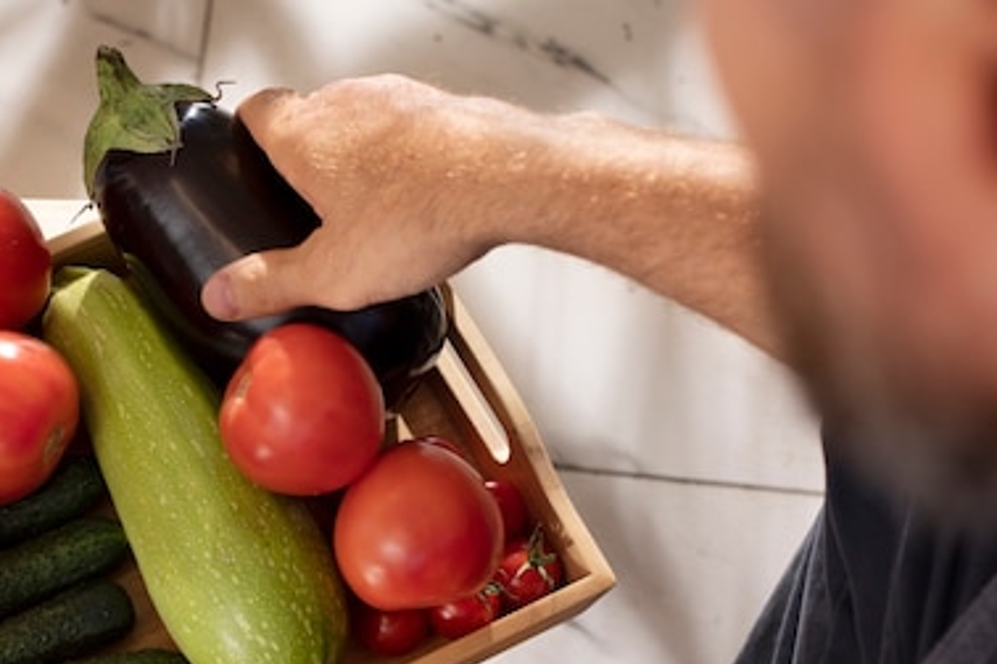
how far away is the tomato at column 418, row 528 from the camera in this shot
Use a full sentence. The distance between the lens and the tomato at column 418, row 528 is 43.1 in.
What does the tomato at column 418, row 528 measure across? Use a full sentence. The real-world width of the tomato at column 418, row 528 is close to 2.9 in.
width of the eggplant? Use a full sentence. Measured across, the eggplant comes to 3.3 in.
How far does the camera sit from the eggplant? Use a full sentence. The camera is separated from the eggplant by 44.8 in.
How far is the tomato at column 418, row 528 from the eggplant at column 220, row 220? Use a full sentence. The 3D distance between the tomato at column 418, row 528 and the eggplant at column 220, row 220 comes to 6.7 in.
